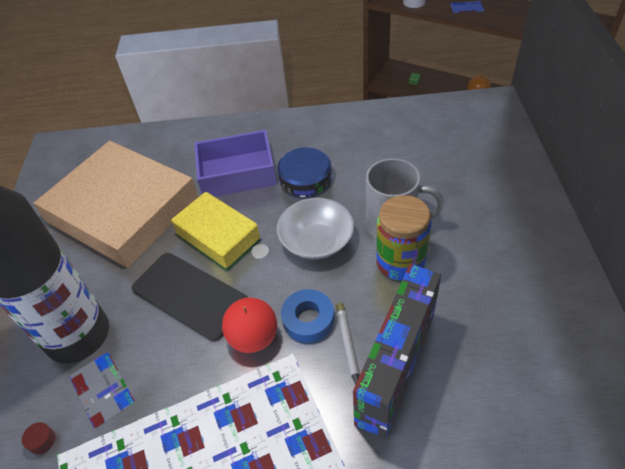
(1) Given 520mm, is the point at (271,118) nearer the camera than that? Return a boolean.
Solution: False
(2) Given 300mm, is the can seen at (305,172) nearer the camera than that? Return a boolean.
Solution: False
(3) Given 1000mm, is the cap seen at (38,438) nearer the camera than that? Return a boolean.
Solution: True
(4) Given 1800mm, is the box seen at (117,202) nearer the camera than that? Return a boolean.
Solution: True
